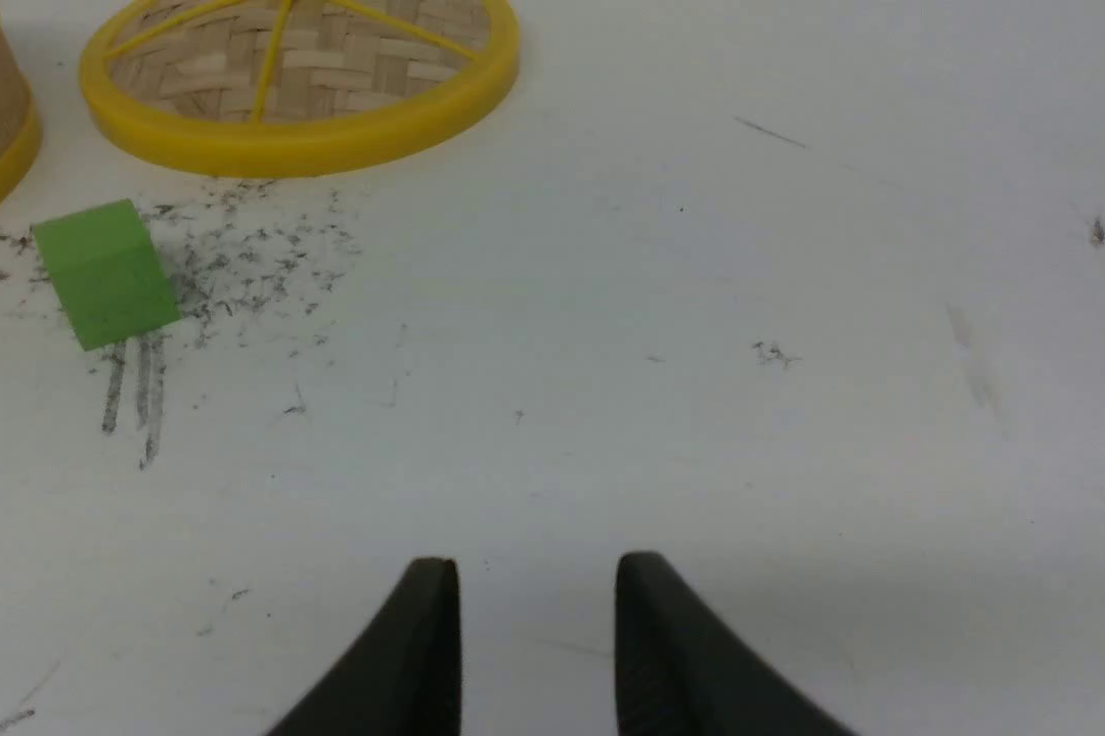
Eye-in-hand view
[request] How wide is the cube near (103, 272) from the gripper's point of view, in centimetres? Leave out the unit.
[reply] 3.1
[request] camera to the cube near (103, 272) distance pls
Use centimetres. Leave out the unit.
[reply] 27.8
